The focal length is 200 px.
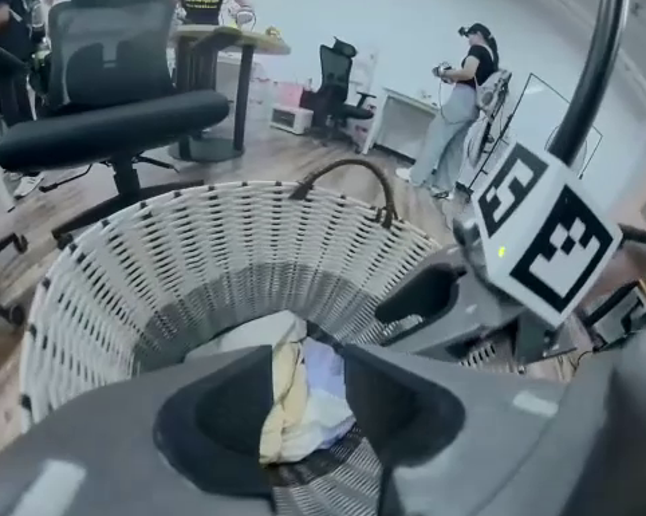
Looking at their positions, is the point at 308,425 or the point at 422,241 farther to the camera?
the point at 308,425

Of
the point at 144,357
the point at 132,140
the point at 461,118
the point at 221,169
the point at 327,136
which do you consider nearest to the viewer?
the point at 144,357

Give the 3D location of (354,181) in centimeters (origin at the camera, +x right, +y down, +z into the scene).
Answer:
(23.1, -54.5, 138.7)

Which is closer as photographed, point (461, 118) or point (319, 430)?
point (319, 430)

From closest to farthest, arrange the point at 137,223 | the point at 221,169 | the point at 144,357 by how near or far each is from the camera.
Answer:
the point at 137,223 < the point at 144,357 < the point at 221,169

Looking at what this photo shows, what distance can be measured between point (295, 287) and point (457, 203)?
7.031 feet

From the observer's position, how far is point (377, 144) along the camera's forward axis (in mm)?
2459

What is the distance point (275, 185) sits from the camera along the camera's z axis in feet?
0.784

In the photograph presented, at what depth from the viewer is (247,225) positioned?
256 millimetres

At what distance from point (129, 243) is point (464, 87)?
6.930 feet

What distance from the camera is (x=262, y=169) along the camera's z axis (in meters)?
1.154

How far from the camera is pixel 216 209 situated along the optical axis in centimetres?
21.9

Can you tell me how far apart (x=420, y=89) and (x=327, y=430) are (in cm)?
297.1

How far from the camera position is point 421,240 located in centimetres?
26.4

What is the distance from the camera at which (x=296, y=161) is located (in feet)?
4.542

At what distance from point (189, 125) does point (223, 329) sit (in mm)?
407

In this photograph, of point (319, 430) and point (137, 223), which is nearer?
point (137, 223)

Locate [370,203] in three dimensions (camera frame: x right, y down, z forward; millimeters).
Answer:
(297, -338, 1215)

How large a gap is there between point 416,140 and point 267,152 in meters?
1.971

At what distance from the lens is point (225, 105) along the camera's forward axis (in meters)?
0.351

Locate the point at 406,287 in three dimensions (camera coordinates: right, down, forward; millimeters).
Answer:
(87, 31, 203)

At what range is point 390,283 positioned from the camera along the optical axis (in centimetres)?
30.5

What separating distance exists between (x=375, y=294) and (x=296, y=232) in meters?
0.161
